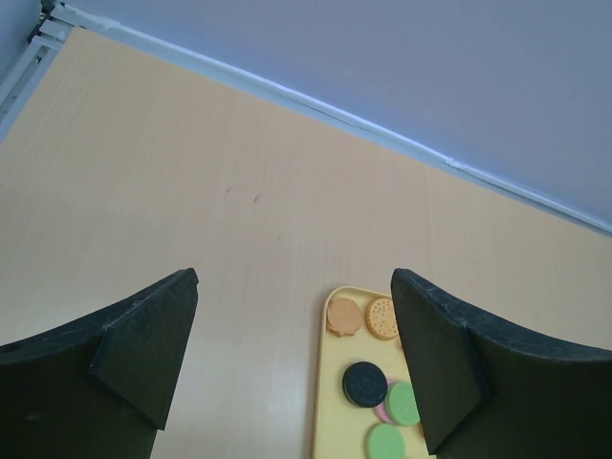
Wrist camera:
Input: Which of these is closer to the viewer: the surface at (520, 377) or the surface at (346, 26)?
Output: The surface at (520, 377).
Input: Which of these is closer to the viewer: the surface at (527, 340) or the surface at (16, 174)?
Output: The surface at (527, 340).
Input: Which of these is closer to the viewer: the surface at (486, 437) or the surface at (423, 27)?
Output: The surface at (486, 437).
Input: How far into the scene is the surface at (167, 115), counting from the camera? Roughly is fine.
Output: Roughly 44 cm.
Input: What's the distance between the surface at (167, 115) and the surface at (486, 437)? Roughly is fine.
Output: Roughly 46 cm.
Input: How far is the surface at (346, 26) to the surface at (16, 174)? Roughly is fine.
Output: Roughly 39 cm.
